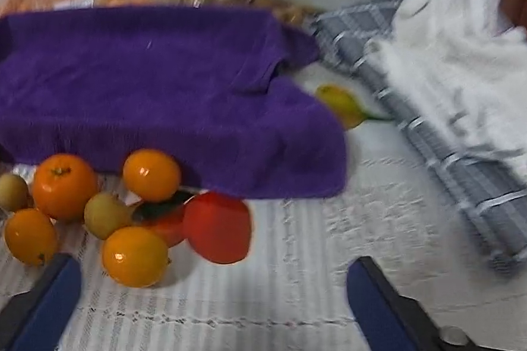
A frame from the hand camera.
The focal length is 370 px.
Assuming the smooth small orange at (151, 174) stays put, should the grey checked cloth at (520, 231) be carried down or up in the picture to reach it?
up
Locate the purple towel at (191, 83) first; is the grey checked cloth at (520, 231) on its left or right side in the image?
right
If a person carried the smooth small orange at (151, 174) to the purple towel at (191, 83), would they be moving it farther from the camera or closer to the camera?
farther
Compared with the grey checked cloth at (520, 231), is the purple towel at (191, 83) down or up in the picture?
up
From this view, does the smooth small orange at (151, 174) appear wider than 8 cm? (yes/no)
no
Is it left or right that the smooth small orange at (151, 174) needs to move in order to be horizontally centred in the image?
right
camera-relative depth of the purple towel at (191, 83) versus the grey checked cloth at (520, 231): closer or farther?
farther
